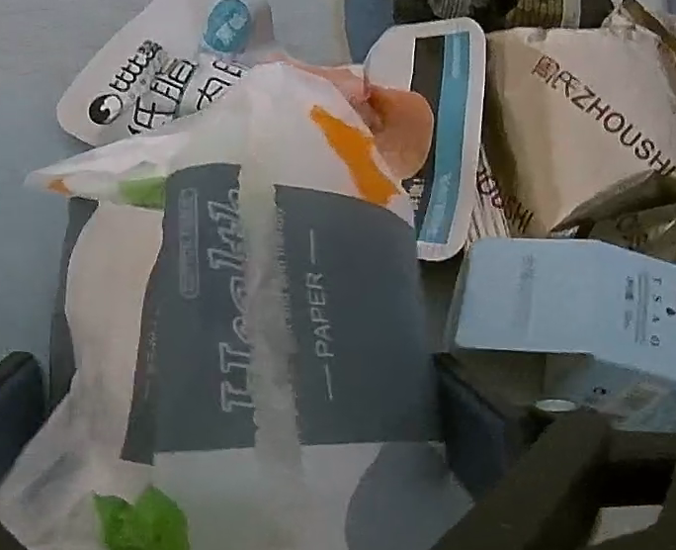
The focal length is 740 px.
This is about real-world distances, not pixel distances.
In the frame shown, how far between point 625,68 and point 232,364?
5.30 inches

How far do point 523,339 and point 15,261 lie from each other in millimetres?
123

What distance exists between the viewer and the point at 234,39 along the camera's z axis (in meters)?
0.203

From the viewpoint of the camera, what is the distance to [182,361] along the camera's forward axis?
4.18 inches

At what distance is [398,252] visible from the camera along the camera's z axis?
0.125 metres

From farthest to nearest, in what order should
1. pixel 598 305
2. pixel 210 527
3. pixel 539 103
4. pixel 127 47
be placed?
pixel 127 47
pixel 539 103
pixel 598 305
pixel 210 527

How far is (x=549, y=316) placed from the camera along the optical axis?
152 millimetres

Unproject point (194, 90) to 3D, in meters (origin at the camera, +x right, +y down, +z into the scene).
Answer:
(-0.038, -0.049, 0.193)

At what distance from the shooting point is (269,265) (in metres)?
0.111

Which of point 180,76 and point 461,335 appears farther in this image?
point 180,76

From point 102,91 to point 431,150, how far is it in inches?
3.65

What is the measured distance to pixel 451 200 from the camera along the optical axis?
182mm

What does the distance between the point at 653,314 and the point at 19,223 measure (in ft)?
0.508

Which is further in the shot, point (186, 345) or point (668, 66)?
point (668, 66)

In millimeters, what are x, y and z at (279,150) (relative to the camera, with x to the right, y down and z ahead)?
(-10, -20, 120)

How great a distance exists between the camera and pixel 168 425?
0.103 metres

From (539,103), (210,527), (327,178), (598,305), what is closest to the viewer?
(210,527)

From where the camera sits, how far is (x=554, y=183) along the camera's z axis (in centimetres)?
17.2

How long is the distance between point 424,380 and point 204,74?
0.380ft

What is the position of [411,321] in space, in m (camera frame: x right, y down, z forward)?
(0.012, 0.008, 0.121)

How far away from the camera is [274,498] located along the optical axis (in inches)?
4.00

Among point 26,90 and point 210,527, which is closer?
point 210,527

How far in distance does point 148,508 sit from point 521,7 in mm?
176
